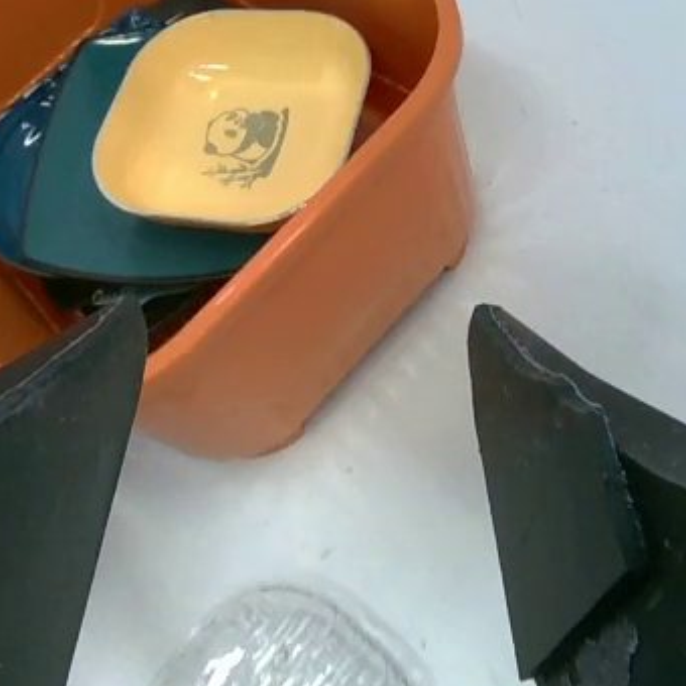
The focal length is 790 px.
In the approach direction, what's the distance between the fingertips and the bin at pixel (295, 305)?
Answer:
11.6 centimeters.
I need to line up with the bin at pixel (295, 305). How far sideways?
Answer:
Left: 1.3 centimeters.
